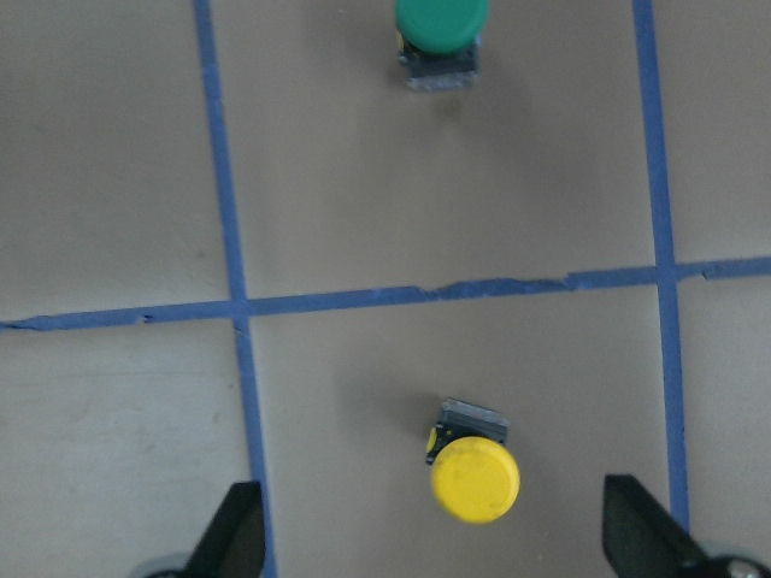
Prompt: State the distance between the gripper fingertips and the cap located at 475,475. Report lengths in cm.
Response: Roughly 9.5 centimeters

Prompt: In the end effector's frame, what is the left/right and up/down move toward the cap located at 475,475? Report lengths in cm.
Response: Right 2.7 centimeters; down 3.4 centimeters

